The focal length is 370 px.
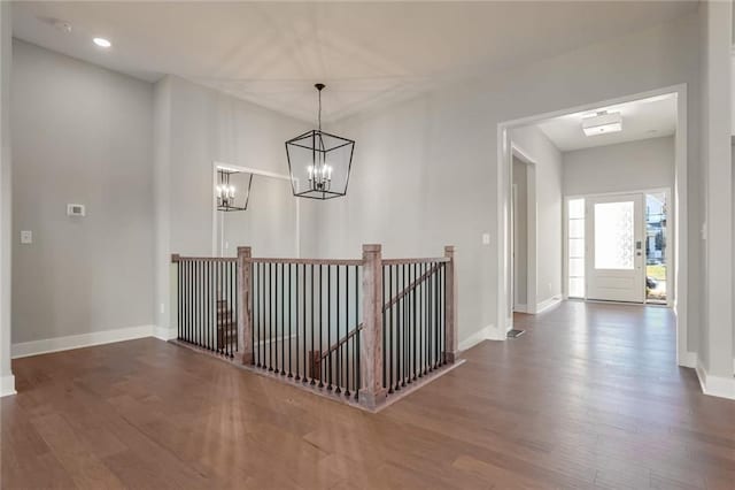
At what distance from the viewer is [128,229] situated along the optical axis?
4418 mm

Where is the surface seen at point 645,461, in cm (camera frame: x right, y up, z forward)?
(137, -106, 183)

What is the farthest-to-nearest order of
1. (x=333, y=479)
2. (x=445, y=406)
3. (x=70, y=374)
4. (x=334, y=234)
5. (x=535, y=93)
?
(x=334, y=234), (x=535, y=93), (x=70, y=374), (x=445, y=406), (x=333, y=479)

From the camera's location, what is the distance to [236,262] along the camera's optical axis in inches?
141

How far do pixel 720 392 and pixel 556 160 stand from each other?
568cm

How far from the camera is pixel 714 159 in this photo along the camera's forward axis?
2.62 meters

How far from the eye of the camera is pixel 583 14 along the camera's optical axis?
10.6 feet

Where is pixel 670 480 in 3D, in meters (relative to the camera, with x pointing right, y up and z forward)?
(1.37, -1.06, 1.69)

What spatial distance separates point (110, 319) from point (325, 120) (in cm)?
411

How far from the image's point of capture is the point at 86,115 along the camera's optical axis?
13.5 feet

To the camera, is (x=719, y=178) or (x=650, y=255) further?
(x=650, y=255)

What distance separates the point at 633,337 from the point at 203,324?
16.2ft

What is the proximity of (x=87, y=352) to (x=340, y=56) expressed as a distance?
4.04m

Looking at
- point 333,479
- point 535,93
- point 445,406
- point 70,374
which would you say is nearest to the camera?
point 333,479

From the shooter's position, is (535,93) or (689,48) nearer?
(689,48)

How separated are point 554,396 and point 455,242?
7.80ft

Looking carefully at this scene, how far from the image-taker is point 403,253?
208 inches

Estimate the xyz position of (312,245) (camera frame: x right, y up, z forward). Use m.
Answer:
(-0.90, -0.01, 6.18)

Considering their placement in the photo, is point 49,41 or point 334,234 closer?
point 49,41

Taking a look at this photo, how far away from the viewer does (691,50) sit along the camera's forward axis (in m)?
3.23

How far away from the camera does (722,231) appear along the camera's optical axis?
2.59 meters

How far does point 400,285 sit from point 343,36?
3.34 meters

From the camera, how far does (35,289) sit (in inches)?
148
